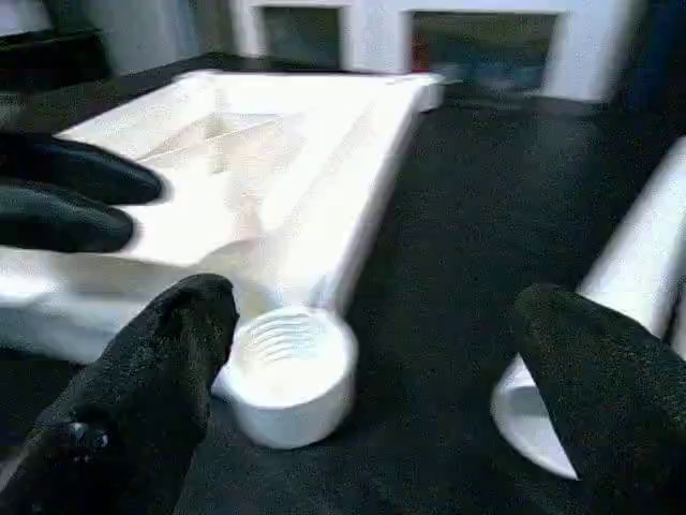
Operator: What's the straight distance from the corner socket @ (288, 369) over to the surface at (131, 83)?
[A] 88.6 centimetres
[B] 317.2 centimetres
[C] 167.6 centimetres
Robot: [A]
Operator: Between the surface at (654, 269) and the surface at (556, 461), what's closest to the camera?
[A] the surface at (556, 461)
[B] the surface at (654, 269)
Robot: [A]
Operator: Does the corner socket @ (288, 369) appear closer to the camera than the surface at (131, 83) in this picture?
[A] No
[B] Yes
Robot: [B]
Operator: Could you check if the surface at (203, 377) is closer to the camera than 13 centimetres?
[A] No
[B] Yes
Robot: [B]
Operator: farther from camera: the surface at (621, 469) or the surface at (284, 379)?
[A] the surface at (284, 379)
[B] the surface at (621, 469)
Robot: [A]
Operator: If you stretched a string from the surface at (556, 461) straight to the surface at (203, 377), how long would it be?
[A] 29.0 centimetres
[B] 19.4 centimetres
Robot: [B]
Operator: What depth does the camera see the surface at (353, 370) at?
[A] 42.7 centimetres
[B] 25.8 centimetres
[C] 15.6 centimetres
[D] 9.4 centimetres
Robot: [B]
